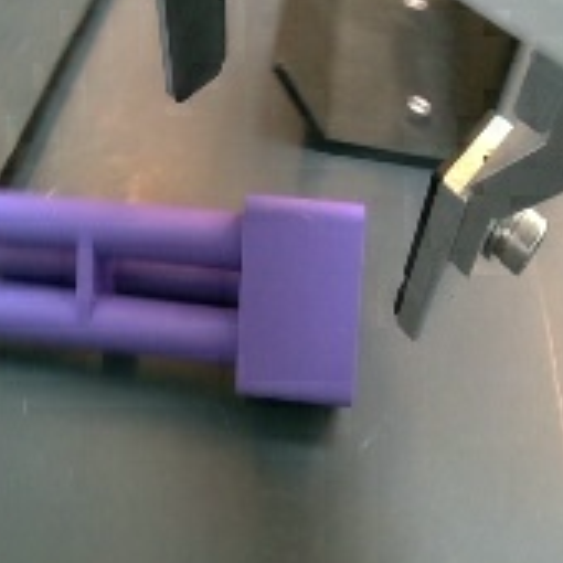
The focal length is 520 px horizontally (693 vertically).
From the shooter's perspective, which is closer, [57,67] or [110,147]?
[110,147]

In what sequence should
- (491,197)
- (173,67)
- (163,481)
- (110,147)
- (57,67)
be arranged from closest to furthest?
(491,197) → (173,67) → (163,481) → (110,147) → (57,67)

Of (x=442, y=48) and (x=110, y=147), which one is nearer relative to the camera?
(x=110, y=147)

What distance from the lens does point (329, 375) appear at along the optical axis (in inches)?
6.96

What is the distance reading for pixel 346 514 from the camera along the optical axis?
182 mm

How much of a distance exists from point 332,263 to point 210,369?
2.50 inches

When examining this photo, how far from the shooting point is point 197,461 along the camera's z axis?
0.187 metres

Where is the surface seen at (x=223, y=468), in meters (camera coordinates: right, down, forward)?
(-0.021, 0.051, 0.187)

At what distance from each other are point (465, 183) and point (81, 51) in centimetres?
26.2

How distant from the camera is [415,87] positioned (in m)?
0.285

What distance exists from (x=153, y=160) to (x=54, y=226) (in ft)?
0.276

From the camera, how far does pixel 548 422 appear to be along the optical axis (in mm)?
203

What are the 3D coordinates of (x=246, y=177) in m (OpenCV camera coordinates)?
(-0.017, -0.039, 0.257)

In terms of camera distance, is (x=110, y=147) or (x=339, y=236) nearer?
(x=339, y=236)

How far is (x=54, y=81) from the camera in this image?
0.284m

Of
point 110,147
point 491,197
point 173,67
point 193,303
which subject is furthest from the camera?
point 110,147

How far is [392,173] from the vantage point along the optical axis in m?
0.263

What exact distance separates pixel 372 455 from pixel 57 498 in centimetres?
11.3

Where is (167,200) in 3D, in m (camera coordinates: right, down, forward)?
(-0.055, -0.029, 0.247)

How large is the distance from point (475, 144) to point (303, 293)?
79mm

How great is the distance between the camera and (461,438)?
0.649 ft

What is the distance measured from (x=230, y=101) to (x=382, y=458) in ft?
0.547

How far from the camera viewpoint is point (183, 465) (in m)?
0.186
